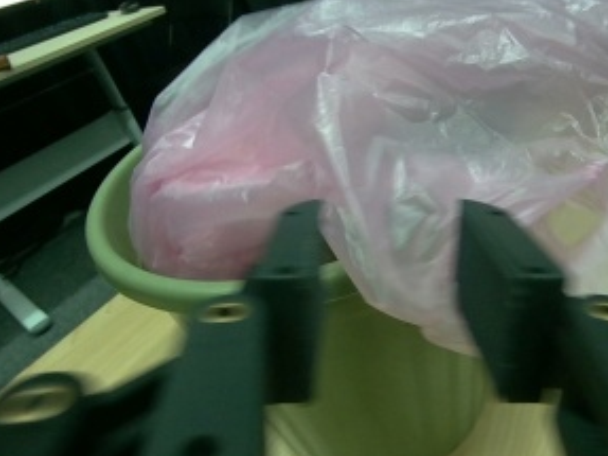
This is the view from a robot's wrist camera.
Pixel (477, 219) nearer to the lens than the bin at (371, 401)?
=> Yes
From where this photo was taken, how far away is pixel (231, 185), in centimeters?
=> 16.1 cm
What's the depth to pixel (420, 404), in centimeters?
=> 22.5 cm
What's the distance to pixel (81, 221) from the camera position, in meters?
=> 2.098 m
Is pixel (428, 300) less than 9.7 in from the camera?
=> Yes
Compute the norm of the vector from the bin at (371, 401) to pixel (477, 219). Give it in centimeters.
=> 14.8 cm
